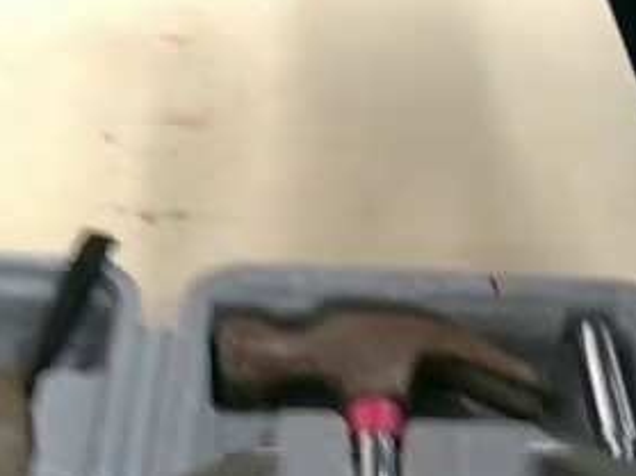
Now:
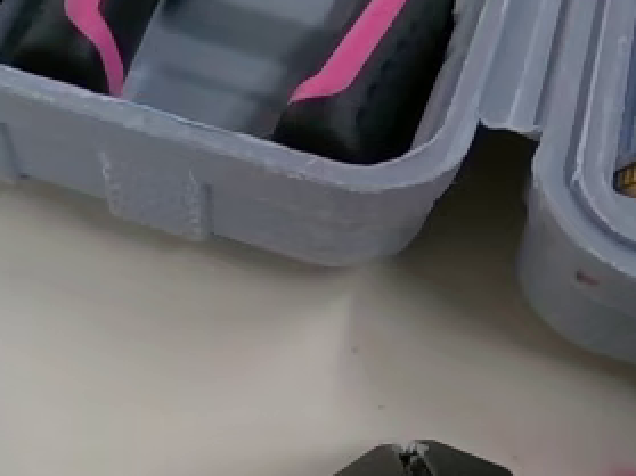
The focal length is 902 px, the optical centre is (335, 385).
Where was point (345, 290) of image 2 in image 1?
out of view
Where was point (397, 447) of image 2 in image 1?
out of view
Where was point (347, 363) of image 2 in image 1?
out of view
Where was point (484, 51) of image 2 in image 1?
out of view
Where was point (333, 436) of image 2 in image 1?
out of view
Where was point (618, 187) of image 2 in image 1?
out of view
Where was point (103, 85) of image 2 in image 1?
out of view
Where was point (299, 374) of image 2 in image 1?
out of view
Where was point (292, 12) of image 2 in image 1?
out of view
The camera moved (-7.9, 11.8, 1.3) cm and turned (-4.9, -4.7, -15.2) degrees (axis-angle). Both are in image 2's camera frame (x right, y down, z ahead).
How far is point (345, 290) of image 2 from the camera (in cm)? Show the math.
Match in image 1: out of view, so can't triangulate
Depth by eye ≈ 11.2 cm
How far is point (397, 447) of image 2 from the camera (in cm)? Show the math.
Match in image 1: out of view, so can't triangulate
Depth by eye ≈ 10.0 cm
